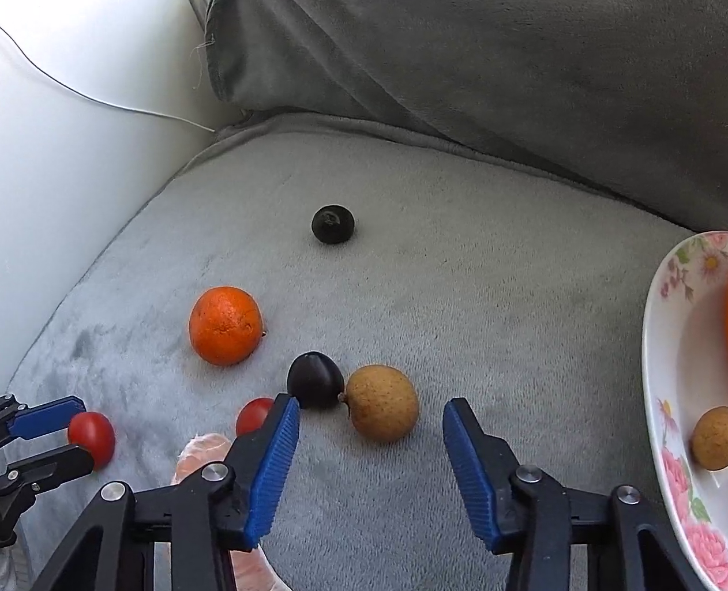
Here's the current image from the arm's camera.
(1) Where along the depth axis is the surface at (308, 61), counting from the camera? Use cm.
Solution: 26.0 cm, roughly.
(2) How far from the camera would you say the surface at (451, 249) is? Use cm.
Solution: Estimated at 18.5 cm.
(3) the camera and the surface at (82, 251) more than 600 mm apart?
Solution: nope
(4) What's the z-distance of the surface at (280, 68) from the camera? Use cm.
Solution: That's 27.6 cm.
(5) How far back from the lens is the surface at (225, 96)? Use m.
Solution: Maybe 0.314 m.
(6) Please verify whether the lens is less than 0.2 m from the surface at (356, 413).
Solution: yep
